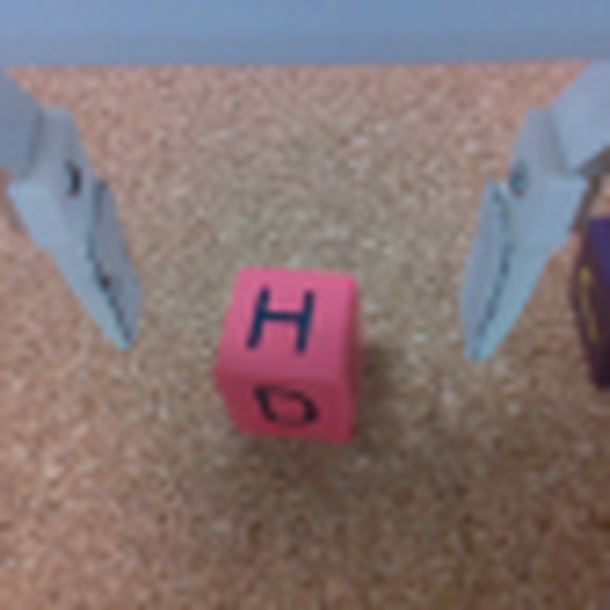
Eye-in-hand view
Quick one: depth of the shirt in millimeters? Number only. not in this picture
Say how far the pink block at (x=294, y=359) is from the point at (x=570, y=439). I need it in millimeters. Number only. 87
